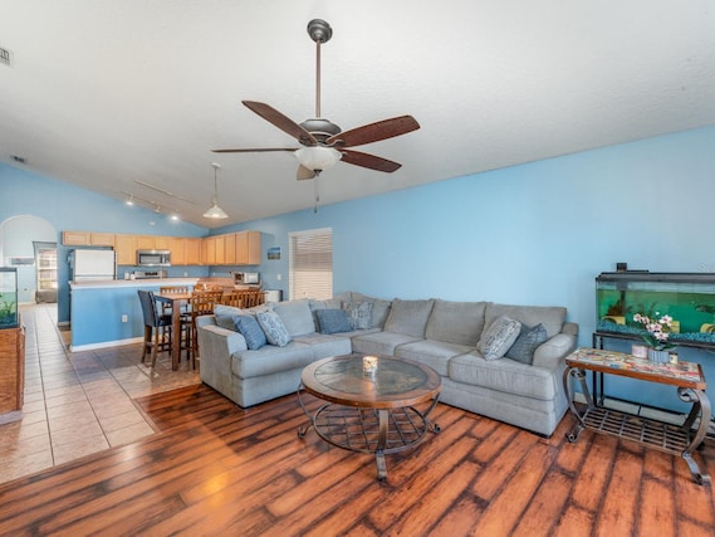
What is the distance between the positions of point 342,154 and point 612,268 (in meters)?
2.77

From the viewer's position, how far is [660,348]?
102 inches

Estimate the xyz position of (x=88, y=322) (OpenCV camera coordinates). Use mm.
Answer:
(-4250, 853, 5094)

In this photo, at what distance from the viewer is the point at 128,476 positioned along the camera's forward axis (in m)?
2.07

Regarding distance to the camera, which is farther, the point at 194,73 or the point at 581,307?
the point at 581,307

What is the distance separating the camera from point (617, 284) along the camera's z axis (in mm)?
3038

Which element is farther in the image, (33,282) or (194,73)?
(33,282)

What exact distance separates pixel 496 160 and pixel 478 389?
7.83ft

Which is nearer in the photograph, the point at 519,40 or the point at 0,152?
the point at 519,40

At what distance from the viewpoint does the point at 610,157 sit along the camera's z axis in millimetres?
3200

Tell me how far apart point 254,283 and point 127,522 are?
575 cm

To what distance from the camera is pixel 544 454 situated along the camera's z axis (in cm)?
244

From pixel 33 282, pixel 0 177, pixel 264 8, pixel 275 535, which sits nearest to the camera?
pixel 275 535

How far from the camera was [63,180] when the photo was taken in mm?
6968

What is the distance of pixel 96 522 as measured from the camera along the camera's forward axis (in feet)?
5.53

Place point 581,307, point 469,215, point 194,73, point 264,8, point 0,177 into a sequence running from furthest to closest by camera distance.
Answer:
point 0,177, point 469,215, point 581,307, point 194,73, point 264,8

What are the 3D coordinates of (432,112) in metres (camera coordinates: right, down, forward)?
(0.65, -1.35, 2.90)

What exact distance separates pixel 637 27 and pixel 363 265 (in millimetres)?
3921

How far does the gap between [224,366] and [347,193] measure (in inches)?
123

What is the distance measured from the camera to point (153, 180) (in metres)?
5.85

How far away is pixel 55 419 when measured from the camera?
281 centimetres

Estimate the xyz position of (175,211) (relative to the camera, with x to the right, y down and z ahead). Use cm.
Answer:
(-442, -137, 789)

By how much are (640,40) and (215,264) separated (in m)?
8.38
